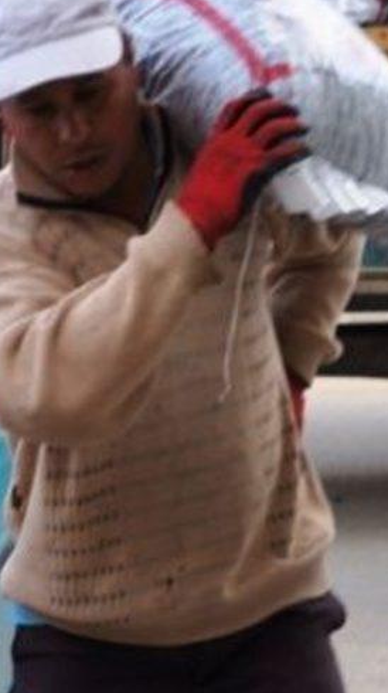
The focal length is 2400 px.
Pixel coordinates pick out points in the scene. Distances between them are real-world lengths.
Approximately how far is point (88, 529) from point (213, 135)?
1.92 ft

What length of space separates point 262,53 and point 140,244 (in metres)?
0.41

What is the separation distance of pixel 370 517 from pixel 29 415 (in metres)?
5.84

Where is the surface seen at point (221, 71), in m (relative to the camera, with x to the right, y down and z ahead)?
(0.03, -0.35, 3.04)

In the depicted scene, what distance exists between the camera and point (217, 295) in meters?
3.09

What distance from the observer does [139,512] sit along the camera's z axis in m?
3.11

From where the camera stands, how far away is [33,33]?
2.87 meters

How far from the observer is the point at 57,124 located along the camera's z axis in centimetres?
292

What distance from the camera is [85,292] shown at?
2.87 m

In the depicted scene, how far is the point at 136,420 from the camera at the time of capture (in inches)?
121

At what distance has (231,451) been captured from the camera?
10.3 feet

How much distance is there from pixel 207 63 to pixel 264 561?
0.67m

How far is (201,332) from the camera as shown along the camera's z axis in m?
3.09

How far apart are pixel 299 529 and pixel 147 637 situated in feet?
0.89

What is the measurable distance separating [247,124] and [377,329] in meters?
5.67

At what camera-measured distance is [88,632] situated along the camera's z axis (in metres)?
3.16

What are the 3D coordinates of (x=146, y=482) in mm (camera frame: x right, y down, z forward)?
(-61, 175, 3095)

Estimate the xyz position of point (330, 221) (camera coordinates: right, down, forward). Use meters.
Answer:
(0.18, -0.16, 3.16)
